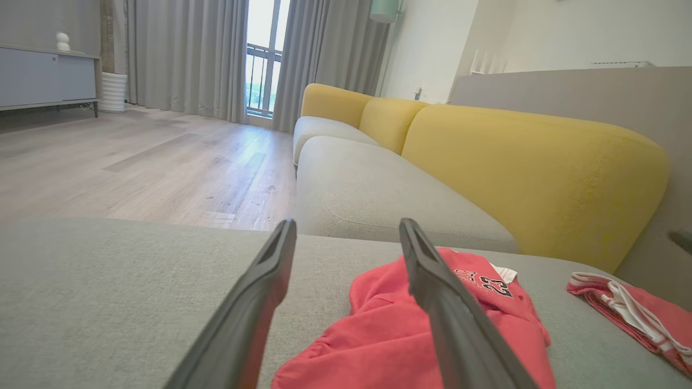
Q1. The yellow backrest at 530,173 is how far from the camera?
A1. 759 millimetres or so.

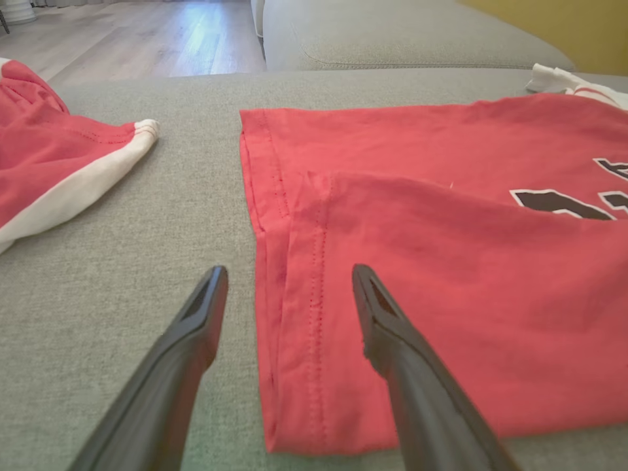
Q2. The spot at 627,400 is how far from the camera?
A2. 119 millimetres or so.

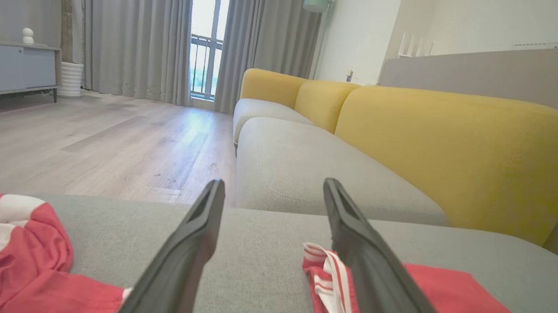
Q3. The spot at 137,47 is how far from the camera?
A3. 3207 millimetres or so.

